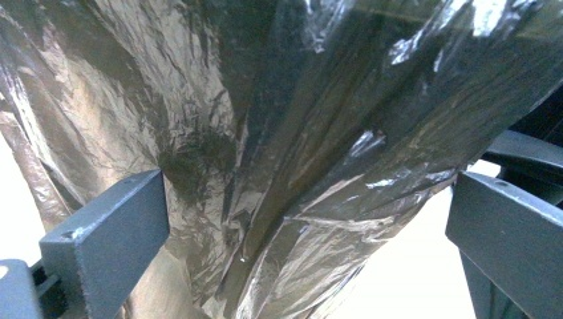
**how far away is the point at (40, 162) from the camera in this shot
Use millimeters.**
About 107mm.

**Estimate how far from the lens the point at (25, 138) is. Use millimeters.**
About 100mm.

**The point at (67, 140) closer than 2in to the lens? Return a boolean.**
False

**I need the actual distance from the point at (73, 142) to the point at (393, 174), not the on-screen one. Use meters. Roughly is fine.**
About 0.10m.

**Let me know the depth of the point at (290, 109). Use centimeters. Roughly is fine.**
About 7cm.

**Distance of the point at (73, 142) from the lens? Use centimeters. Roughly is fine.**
About 10cm.

